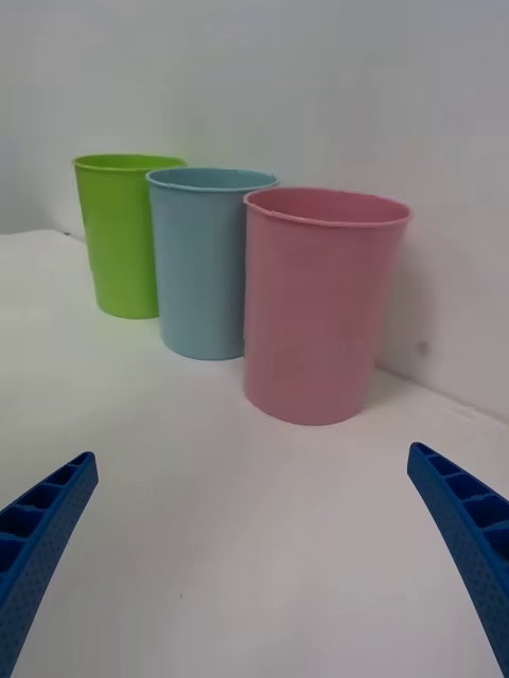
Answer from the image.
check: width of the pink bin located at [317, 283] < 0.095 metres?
no
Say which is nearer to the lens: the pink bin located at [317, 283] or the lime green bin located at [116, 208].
the pink bin
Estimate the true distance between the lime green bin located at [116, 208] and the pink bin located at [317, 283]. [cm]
33.4 centimetres
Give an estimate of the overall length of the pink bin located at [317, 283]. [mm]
263 millimetres
